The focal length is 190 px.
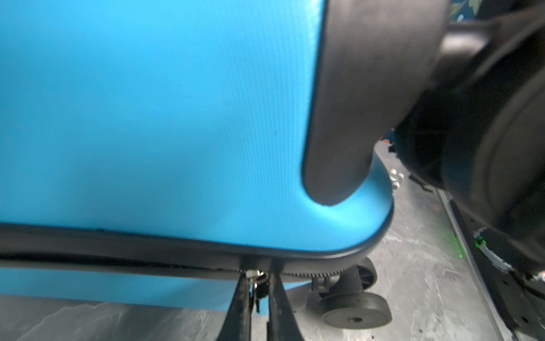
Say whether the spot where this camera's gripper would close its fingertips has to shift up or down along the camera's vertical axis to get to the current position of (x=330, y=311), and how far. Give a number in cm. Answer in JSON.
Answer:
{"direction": "down", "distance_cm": 6.3}

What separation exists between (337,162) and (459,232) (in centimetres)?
39.1

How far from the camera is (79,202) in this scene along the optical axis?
0.06m

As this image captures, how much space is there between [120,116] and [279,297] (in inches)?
3.03

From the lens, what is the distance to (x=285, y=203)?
0.07m

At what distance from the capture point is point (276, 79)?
0.04 meters

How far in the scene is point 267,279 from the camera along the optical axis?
90mm

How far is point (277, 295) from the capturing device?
0.07m

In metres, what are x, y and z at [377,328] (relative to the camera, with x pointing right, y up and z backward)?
(0.120, -0.155, -0.199)

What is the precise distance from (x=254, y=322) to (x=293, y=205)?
0.04 metres

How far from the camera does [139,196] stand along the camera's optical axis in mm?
61

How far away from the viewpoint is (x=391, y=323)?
20.5cm

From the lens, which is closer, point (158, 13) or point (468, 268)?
point (158, 13)

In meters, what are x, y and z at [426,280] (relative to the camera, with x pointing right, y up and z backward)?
(0.209, -0.131, -0.243)

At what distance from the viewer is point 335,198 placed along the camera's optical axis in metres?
0.07

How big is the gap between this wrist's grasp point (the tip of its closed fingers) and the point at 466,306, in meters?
0.30

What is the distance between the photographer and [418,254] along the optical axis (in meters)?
0.27

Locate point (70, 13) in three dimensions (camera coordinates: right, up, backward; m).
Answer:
(-0.039, 0.030, -0.039)

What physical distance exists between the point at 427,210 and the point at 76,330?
19.35 inches

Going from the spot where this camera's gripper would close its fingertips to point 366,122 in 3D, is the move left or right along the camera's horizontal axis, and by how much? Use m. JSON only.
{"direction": "right", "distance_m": 0.029}

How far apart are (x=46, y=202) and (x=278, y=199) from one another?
0.07 metres

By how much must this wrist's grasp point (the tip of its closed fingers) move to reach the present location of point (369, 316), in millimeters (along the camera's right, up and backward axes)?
(91, -65, -68)

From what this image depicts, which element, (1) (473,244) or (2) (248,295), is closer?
(2) (248,295)

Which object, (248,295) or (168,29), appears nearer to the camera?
(168,29)

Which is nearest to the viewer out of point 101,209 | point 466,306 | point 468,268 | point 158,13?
point 158,13

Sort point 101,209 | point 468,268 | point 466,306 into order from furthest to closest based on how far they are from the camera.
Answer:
point 468,268 → point 466,306 → point 101,209

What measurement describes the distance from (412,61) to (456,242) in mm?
384
